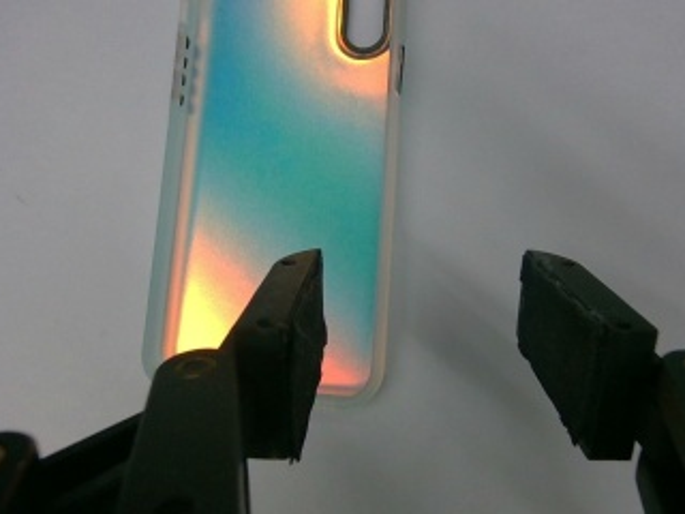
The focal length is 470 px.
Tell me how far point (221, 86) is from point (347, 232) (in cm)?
6.6

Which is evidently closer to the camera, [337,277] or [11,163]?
[337,277]

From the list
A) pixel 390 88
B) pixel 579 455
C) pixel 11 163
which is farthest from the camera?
pixel 11 163

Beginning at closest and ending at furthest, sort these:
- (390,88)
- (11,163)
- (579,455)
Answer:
(579,455)
(390,88)
(11,163)

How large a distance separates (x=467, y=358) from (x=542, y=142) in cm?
7.0

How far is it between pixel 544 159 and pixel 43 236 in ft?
0.55

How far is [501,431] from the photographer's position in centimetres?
13.3

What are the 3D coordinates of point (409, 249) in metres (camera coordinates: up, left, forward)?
(0.002, -0.021, 0.143)

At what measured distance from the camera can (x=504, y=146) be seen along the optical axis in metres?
0.14

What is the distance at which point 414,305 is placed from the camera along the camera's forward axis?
141 millimetres

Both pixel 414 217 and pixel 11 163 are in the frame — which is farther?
pixel 11 163

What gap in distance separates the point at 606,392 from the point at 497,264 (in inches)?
2.89

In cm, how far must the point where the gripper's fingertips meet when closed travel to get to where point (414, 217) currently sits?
3.7

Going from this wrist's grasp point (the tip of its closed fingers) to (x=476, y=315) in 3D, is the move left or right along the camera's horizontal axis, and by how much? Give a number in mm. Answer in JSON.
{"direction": "right", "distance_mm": 21}

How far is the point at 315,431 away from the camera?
0.470ft

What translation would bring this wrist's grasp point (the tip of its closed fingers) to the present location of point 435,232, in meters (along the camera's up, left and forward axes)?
(0.014, -0.010, 0.031)

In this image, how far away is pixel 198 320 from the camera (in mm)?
153

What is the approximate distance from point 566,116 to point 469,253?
5.2 cm

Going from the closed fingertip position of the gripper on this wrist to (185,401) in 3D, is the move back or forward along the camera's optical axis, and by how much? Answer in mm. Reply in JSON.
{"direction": "back", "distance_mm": 51}

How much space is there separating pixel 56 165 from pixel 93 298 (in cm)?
4.8

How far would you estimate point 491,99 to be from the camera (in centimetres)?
14.2

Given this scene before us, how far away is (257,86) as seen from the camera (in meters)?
0.16

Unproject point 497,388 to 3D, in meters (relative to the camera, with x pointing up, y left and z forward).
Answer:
(-0.039, -0.046, 0.134)

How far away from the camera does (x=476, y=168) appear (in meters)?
0.14

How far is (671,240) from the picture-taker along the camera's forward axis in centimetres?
12.8

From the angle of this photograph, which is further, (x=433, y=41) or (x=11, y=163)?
(x=11, y=163)

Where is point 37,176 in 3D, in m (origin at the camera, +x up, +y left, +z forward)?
(0.028, 0.104, 0.169)
